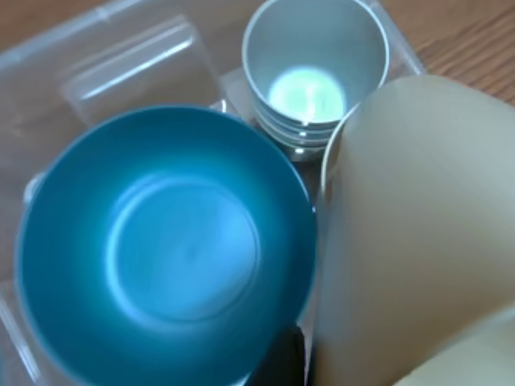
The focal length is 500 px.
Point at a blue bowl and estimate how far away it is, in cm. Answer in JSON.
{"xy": [166, 239], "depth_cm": 34.8}
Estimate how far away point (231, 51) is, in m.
0.34
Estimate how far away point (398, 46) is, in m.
0.28
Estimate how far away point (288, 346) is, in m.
0.08
